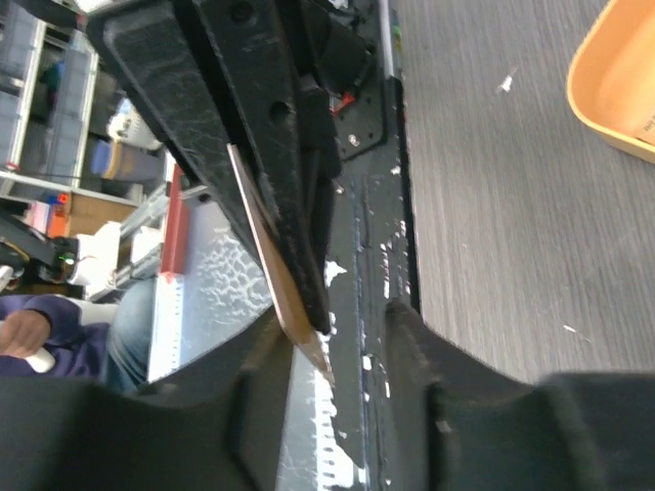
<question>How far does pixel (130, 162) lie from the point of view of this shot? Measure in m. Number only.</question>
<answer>3.33</answer>
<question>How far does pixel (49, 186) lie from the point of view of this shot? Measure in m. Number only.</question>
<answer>3.32</answer>
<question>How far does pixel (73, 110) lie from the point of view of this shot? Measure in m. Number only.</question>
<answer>3.51</answer>
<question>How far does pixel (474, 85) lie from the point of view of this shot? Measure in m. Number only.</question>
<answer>0.36</answer>
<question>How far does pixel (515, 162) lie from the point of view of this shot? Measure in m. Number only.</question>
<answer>0.32</answer>
